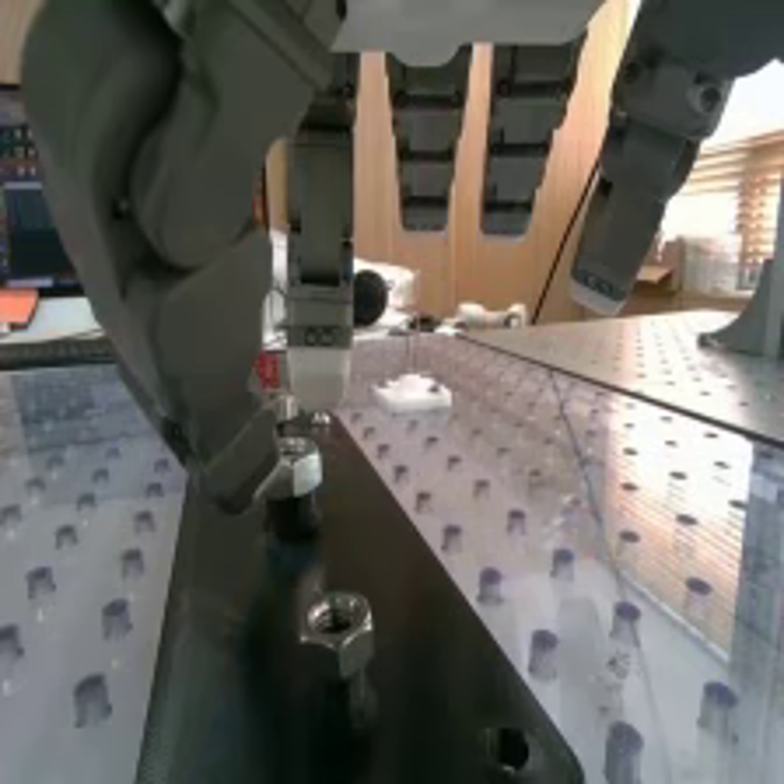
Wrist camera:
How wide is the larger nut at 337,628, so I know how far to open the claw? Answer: About 1.2 cm
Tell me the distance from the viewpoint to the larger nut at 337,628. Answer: About 9.0 cm
